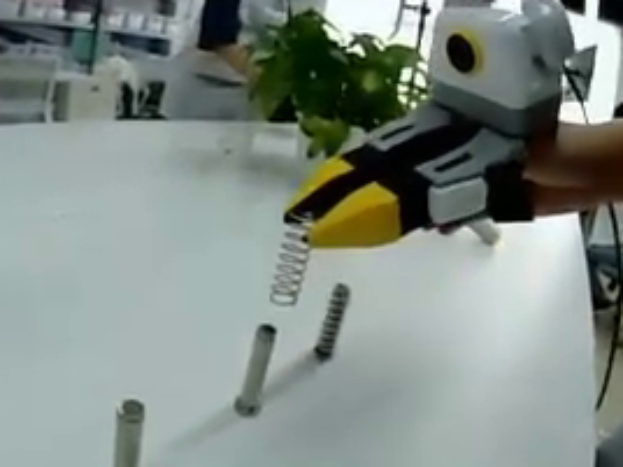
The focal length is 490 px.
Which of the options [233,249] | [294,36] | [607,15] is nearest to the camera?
[233,249]

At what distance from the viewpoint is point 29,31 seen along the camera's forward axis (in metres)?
4.00

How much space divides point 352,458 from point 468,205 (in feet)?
0.50

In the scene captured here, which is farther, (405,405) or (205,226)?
(205,226)

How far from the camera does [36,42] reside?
407.7 cm

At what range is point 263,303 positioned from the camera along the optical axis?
421mm

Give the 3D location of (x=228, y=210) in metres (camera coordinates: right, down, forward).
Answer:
(-0.111, -0.032, 0.660)

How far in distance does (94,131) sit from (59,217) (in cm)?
62.1

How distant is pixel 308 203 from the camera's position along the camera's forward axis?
0.26 meters

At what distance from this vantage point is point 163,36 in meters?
4.83

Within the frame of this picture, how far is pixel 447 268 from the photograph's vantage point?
2.072 feet

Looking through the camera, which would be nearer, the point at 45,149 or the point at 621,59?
the point at 45,149

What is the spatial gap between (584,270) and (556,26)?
0.71 metres

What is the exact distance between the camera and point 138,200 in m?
0.62

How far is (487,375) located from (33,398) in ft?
1.12

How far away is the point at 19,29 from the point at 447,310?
501.4 cm

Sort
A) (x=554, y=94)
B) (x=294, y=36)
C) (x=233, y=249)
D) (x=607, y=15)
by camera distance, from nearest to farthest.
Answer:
(x=554, y=94) < (x=233, y=249) < (x=294, y=36) < (x=607, y=15)

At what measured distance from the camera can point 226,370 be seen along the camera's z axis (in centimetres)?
31.5

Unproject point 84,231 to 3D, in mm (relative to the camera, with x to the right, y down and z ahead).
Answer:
(-239, -4, 481)

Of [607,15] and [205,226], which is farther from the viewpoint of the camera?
[607,15]

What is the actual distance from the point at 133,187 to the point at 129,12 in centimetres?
475.6

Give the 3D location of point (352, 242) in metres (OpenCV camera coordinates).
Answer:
(0.020, 0.004, 0.243)

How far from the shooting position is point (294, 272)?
0.832 feet
